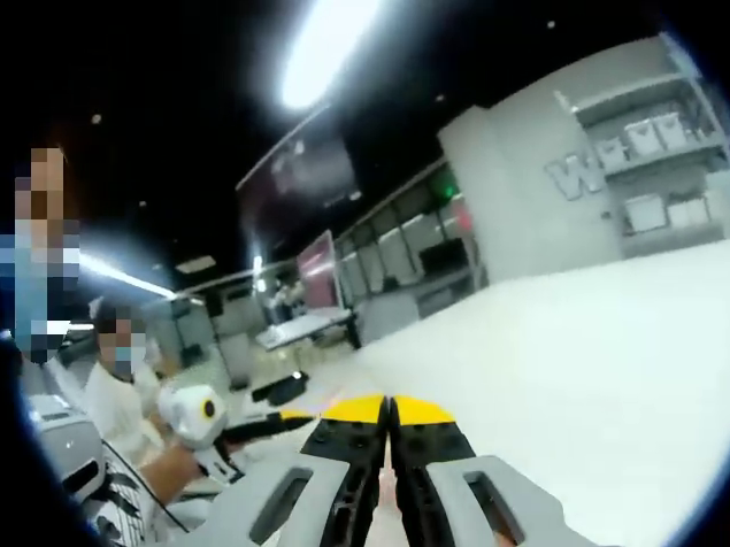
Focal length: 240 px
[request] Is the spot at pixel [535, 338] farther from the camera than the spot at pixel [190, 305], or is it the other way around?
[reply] spot at pixel [190, 305]
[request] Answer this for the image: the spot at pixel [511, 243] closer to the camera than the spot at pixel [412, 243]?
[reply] Yep.
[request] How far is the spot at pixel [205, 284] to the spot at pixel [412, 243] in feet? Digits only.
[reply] 12.8
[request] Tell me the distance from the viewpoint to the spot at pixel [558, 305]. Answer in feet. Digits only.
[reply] 1.6
